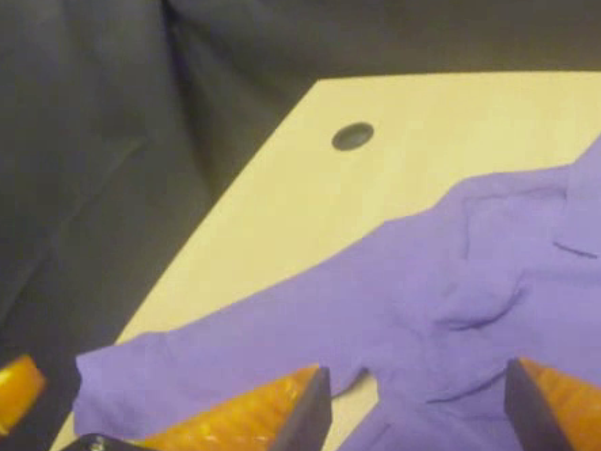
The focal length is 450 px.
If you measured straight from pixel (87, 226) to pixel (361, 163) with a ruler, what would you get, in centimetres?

Around 66 centimetres.

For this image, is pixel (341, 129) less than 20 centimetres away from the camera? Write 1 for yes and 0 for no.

0

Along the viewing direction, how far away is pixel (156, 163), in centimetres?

Around 94 centimetres.

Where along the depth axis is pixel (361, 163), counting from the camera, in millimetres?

Around 481 millimetres.

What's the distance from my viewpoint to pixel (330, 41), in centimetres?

Around 63 centimetres.

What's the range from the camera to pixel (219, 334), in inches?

Around 14 inches.

